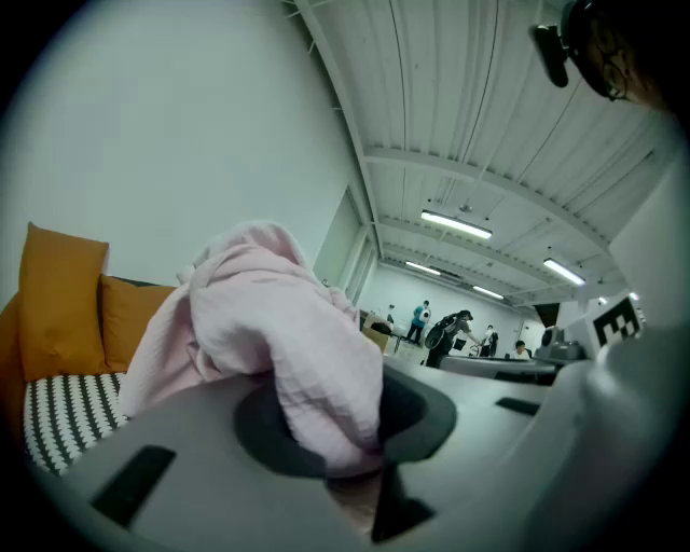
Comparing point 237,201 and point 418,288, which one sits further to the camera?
point 418,288

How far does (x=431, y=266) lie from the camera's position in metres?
3.955

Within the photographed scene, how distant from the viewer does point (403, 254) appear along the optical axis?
13.191 ft

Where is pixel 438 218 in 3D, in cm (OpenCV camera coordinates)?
(132.2, -81.1, 202.1)

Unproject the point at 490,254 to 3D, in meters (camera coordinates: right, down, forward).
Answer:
(2.784, -0.404, 2.473)

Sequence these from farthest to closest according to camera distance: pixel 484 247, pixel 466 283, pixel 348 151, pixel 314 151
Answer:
pixel 466 283
pixel 484 247
pixel 348 151
pixel 314 151

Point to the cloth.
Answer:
(280,335)

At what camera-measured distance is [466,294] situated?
386.4 cm

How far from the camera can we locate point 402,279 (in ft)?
14.154

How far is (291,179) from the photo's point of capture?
44.65 inches

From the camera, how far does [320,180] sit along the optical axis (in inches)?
57.14

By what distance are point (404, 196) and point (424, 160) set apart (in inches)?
35.90

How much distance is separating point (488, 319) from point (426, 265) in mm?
2441

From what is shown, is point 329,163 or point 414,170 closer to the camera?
point 329,163

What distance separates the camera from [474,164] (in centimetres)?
128.7

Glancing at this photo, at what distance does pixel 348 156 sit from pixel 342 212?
0.836 metres

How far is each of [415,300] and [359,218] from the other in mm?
2642

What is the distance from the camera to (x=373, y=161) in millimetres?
1710
